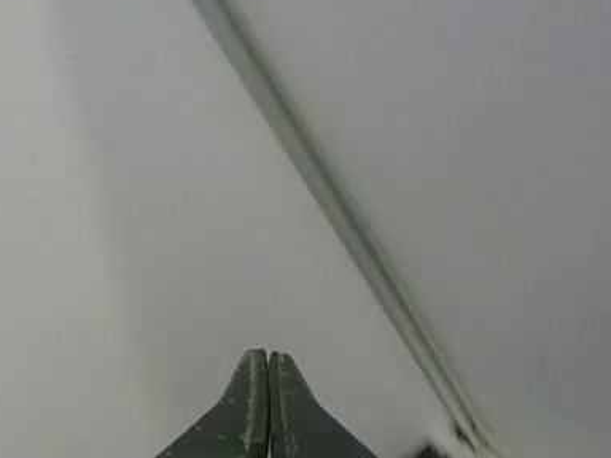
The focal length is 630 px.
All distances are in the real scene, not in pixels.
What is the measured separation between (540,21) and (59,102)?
0.399 m

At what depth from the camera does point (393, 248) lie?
66.6 centimetres

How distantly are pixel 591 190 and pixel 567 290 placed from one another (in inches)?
4.41

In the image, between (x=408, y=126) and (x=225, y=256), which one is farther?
(x=225, y=256)

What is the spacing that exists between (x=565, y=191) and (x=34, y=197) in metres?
0.436

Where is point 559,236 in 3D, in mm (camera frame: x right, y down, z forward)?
(172, 6, 431)

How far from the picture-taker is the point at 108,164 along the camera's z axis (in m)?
0.579

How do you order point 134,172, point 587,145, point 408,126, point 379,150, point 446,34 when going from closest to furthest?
point 587,145
point 446,34
point 408,126
point 379,150
point 134,172

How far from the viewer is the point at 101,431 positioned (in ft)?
2.068

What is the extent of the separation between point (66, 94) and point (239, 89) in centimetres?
16.2

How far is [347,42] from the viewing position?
1.563 feet

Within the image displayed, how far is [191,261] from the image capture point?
0.636m

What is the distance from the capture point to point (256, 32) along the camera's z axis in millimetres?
575

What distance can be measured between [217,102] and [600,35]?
376 mm

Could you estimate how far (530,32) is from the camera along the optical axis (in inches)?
13.53

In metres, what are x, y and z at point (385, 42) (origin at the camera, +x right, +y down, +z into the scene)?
(0.054, -0.126, 0.440)

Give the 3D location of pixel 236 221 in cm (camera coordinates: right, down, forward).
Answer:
(-7.2, -0.7, 64.8)

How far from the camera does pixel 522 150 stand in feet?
1.324

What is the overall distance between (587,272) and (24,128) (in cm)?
46.7

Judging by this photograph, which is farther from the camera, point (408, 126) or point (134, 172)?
point (134, 172)

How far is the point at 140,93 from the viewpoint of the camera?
0.578 metres

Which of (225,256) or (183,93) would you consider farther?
(225,256)

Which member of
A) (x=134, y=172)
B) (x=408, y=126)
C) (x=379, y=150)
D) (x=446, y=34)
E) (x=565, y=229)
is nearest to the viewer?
(x=446, y=34)
